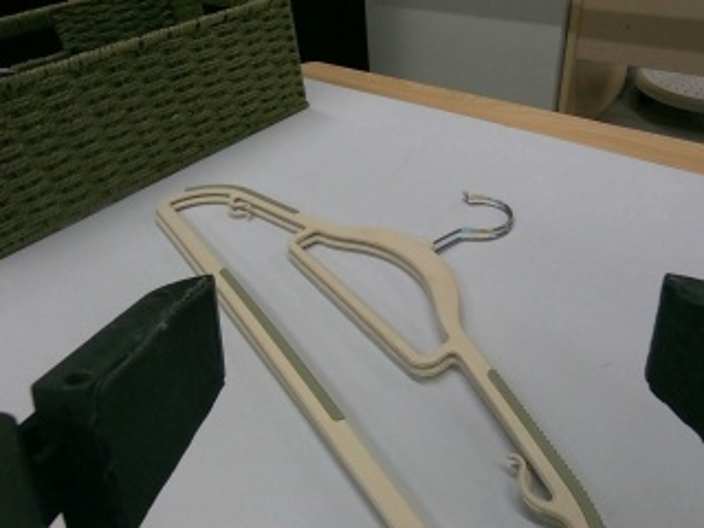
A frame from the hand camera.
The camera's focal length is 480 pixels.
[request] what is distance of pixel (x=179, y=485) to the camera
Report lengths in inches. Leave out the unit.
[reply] 9.1
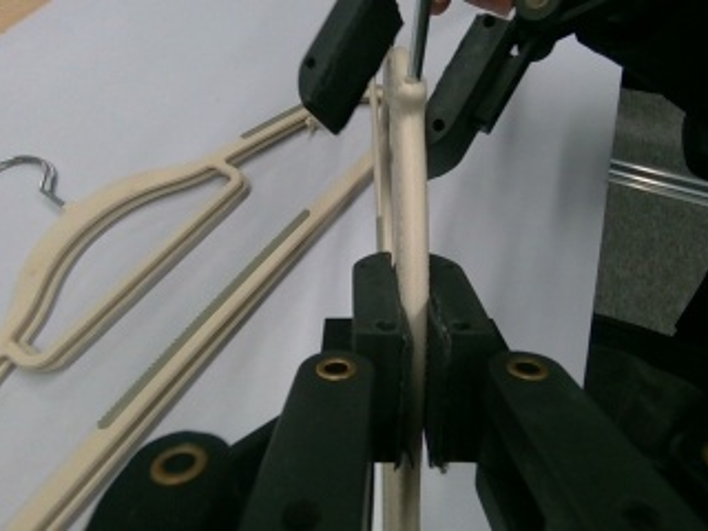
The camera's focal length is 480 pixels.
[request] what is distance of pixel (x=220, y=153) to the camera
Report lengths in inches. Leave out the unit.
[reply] 12.1
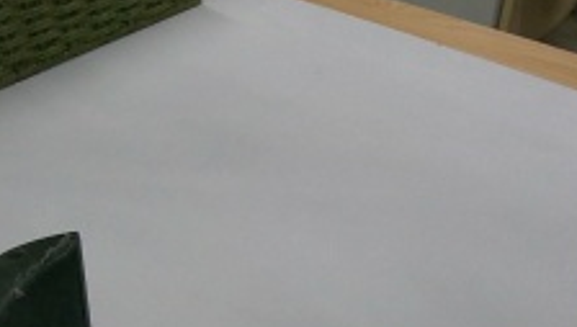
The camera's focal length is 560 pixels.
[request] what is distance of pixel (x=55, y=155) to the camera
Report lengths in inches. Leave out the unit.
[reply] 14.4
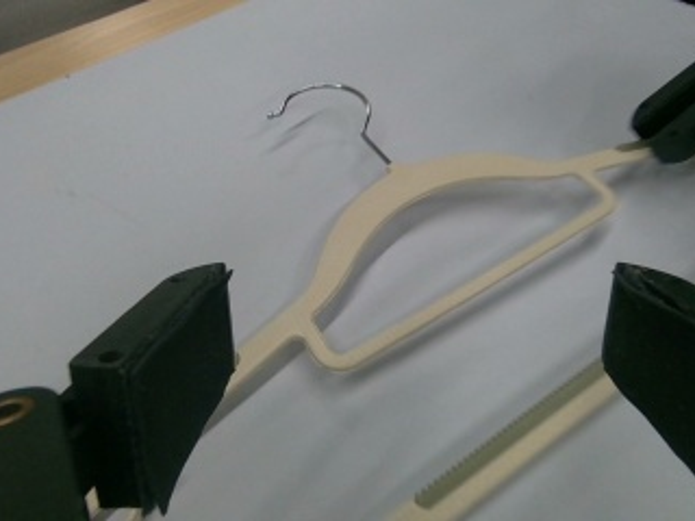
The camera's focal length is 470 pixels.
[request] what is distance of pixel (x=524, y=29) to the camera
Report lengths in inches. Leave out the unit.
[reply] 13.5
